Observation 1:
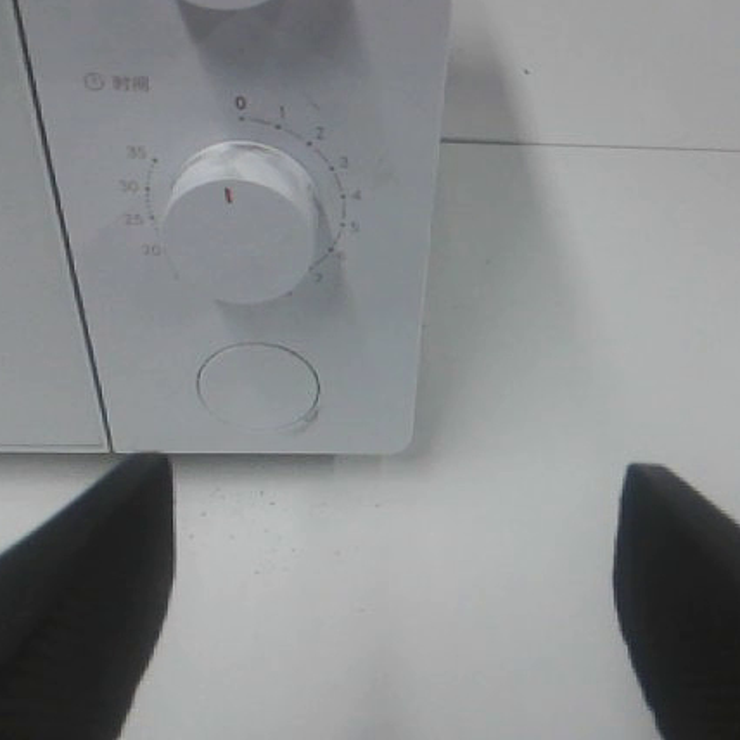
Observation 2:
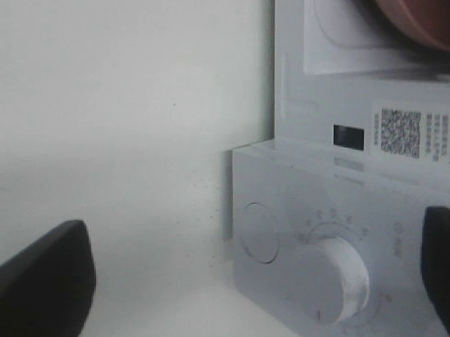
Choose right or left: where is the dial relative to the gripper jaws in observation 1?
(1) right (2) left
2
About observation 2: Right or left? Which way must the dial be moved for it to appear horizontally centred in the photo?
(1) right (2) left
2
